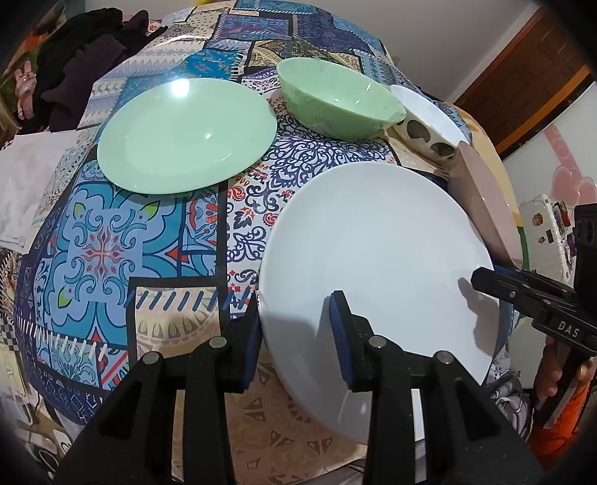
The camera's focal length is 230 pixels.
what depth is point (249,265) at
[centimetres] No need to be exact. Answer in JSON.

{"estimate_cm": 15}

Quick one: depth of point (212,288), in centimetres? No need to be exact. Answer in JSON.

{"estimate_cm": 14}

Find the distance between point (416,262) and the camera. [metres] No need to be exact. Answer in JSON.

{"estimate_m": 0.16}

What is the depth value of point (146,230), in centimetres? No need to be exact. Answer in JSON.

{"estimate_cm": 14}

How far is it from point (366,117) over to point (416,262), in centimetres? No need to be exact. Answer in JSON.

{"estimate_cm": 12}

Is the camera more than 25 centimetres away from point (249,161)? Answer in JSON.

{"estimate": false}

